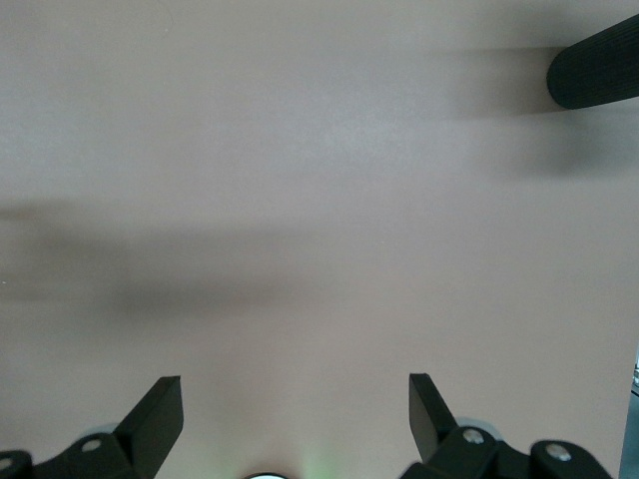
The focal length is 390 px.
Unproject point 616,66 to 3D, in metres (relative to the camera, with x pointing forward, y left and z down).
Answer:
(0.456, -0.351, -0.208)

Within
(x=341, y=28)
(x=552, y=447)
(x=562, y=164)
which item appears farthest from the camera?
(x=562, y=164)

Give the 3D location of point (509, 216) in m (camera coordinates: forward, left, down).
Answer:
(0.633, -0.309, -0.041)

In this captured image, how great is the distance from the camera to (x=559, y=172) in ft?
2.045

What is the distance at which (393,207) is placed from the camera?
622 mm

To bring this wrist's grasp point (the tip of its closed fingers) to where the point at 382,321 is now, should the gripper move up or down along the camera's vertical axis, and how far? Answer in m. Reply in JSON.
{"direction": "down", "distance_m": 0.078}

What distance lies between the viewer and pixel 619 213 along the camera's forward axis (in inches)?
25.23

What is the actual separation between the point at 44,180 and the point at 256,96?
35.1cm

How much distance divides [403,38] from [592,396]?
28.04 inches

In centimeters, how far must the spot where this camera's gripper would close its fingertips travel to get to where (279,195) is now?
46.9

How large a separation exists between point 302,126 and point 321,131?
3.2 cm

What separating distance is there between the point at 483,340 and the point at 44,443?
790 mm

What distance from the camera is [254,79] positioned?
1.890ft

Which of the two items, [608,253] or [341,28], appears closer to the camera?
[341,28]

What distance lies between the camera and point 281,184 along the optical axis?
60.7 centimetres

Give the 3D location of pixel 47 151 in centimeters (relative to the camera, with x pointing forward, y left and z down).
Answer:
(58.1, 41.7, -13.7)

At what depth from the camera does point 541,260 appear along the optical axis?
0.651 meters

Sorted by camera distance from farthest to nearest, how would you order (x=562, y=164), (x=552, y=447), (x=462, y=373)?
1. (x=462, y=373)
2. (x=562, y=164)
3. (x=552, y=447)

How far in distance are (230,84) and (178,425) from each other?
1.746ft

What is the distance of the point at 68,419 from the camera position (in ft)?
2.181

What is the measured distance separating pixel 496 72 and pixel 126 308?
0.700 meters

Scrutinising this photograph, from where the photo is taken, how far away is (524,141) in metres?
0.612

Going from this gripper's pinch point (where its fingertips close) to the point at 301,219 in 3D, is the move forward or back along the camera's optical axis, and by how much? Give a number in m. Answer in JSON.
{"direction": "forward", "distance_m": 0.455}

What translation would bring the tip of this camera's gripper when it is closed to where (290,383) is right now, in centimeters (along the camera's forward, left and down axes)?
(50.8, 4.5, 18.9)

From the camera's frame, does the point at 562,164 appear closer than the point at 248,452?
Yes

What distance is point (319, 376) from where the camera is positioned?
672 millimetres

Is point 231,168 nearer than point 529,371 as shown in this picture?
Yes
